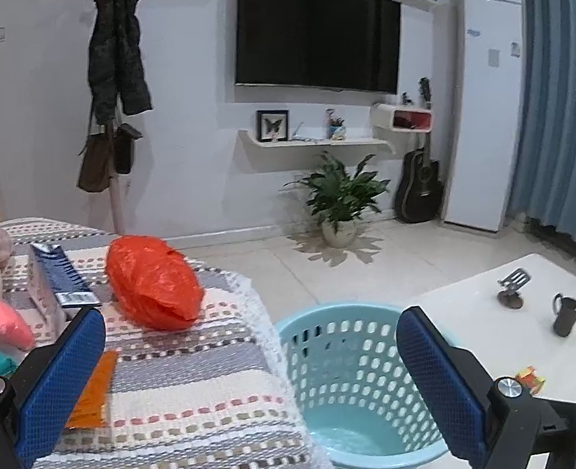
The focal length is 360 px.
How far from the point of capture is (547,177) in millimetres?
2166

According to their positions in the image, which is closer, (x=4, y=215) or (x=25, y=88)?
(x=25, y=88)

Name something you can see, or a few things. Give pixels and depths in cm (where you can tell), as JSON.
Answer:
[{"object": "striped woven cloth", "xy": [162, 424], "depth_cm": 22.6}, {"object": "light-blue perforated basket", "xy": [366, 378], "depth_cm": 54.3}, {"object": "television", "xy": [317, 33], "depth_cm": 180.7}, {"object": "orange flat packet", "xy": [92, 389]}, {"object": "blue-and-white box", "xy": [60, 281], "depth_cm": 26.6}, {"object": "crumpled orange plastic bag", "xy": [154, 281], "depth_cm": 29.2}]

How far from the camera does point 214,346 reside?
31.0 centimetres

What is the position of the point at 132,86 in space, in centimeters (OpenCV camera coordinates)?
(-60.4, -58.1, 123.2)

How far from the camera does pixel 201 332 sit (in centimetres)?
32.7

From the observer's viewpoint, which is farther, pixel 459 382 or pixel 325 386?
pixel 325 386

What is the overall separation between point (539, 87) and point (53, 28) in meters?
3.16

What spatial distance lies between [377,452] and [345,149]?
193.9 centimetres

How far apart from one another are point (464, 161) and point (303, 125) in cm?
121.8

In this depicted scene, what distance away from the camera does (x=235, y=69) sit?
171.7 centimetres

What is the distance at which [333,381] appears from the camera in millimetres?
549

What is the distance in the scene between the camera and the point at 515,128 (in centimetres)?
206.6

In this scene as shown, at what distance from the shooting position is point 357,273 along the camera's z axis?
6.227 ft

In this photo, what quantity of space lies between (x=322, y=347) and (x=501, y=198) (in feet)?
7.76

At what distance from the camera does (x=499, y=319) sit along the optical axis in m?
0.88

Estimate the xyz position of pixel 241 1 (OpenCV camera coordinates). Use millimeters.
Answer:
(-219, -1199, 1566)
